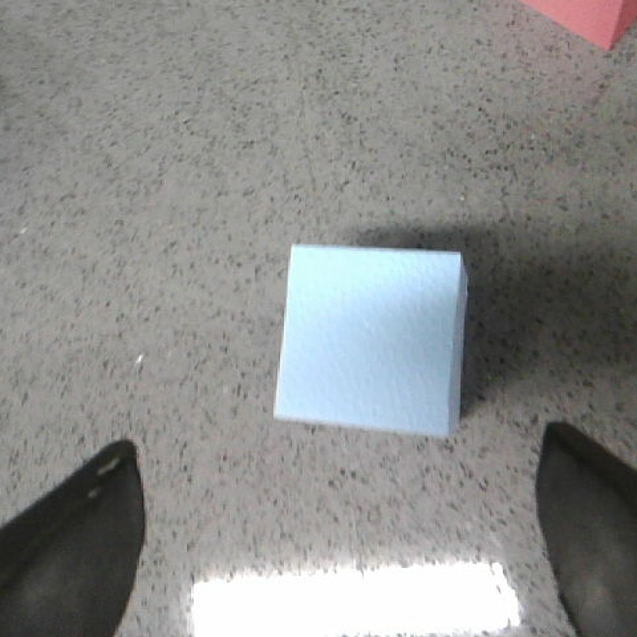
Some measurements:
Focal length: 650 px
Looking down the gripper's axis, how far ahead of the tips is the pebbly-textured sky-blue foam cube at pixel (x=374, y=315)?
10.9 centimetres.
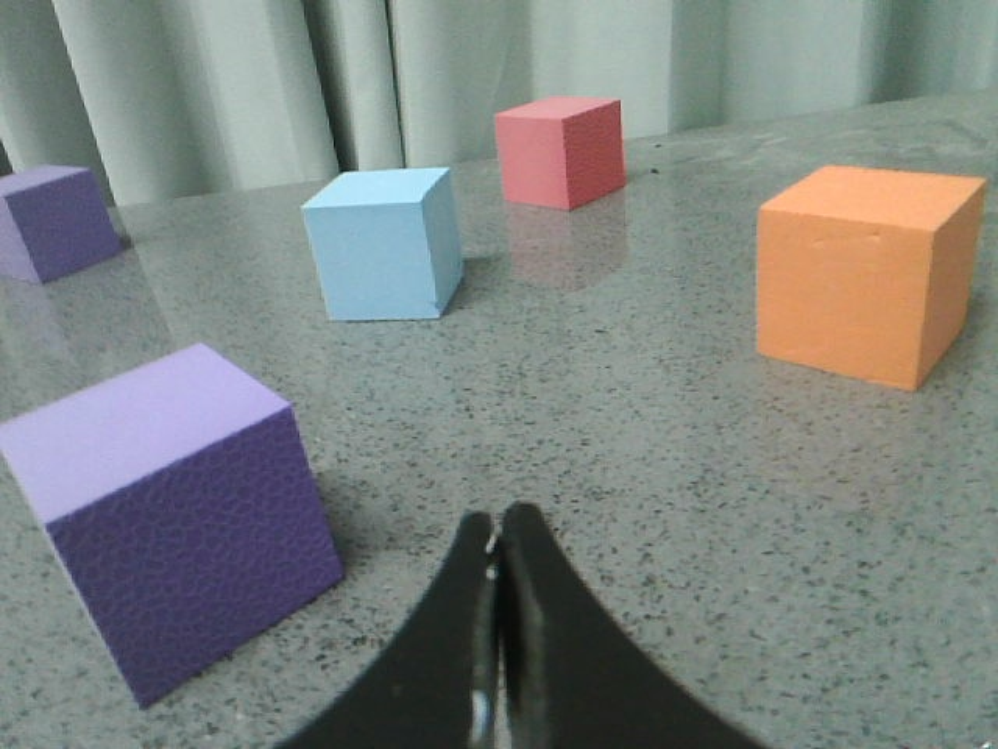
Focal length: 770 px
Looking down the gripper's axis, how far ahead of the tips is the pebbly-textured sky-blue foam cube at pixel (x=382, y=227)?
26.6 centimetres.
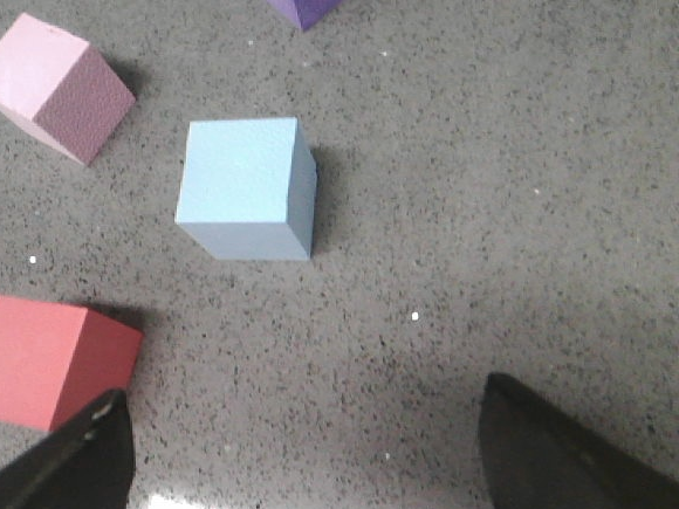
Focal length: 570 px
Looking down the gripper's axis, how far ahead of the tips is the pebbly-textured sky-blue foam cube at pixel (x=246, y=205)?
18.2 centimetres.
